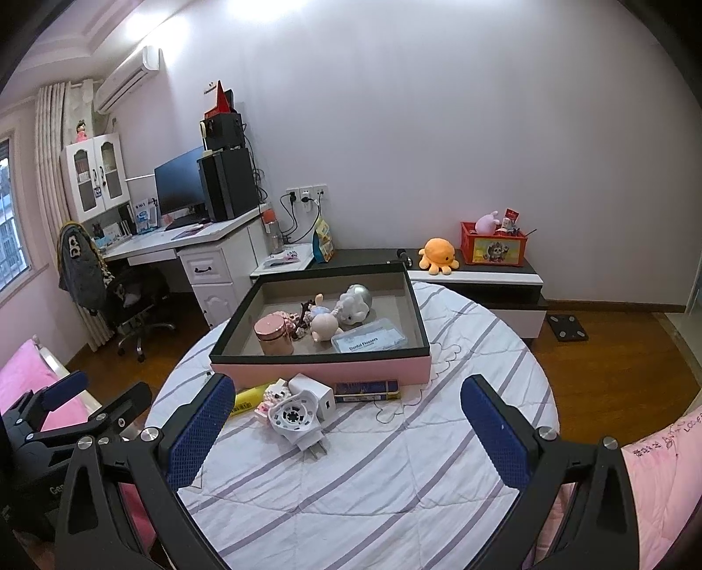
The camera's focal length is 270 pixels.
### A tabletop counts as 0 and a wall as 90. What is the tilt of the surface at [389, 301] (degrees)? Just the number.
3

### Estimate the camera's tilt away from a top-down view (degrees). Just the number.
62

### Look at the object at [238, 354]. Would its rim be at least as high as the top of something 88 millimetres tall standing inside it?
nope

